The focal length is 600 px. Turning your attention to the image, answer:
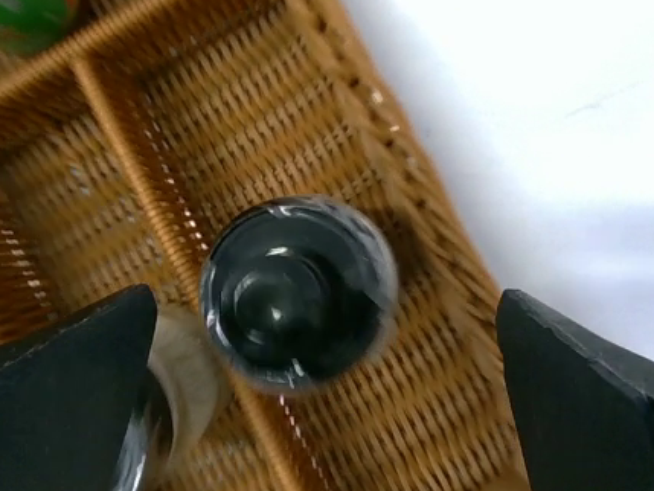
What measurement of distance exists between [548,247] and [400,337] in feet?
0.272

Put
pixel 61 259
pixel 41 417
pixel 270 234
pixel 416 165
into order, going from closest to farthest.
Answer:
pixel 41 417 → pixel 270 234 → pixel 416 165 → pixel 61 259

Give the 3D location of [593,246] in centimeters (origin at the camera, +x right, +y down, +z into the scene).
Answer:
(12.7, 0.0, 28.1)

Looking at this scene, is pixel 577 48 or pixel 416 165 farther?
pixel 577 48

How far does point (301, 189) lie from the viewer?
0.933ft

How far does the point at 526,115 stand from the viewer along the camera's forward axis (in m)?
0.282

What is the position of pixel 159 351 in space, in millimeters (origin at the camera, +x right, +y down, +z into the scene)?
(-59, 37, 215)

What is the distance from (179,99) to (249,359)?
0.164 metres

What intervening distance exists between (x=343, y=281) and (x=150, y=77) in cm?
17.0

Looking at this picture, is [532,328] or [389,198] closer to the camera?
[532,328]

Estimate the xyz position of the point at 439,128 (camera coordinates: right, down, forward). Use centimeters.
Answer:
(5.5, -5.6, 28.7)

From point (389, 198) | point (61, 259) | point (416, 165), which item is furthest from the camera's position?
point (61, 259)

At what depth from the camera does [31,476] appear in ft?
0.317

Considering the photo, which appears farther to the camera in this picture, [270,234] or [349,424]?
[349,424]

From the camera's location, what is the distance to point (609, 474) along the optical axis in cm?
8.5

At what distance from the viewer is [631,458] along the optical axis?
0.078 m

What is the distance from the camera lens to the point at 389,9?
0.944ft

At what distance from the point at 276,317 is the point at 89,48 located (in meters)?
0.147

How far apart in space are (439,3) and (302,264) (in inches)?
7.05

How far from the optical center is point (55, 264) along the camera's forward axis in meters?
0.296

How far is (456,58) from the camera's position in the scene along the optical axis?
0.285 meters

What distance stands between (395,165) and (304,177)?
0.222ft

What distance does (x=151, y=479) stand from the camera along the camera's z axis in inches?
7.61
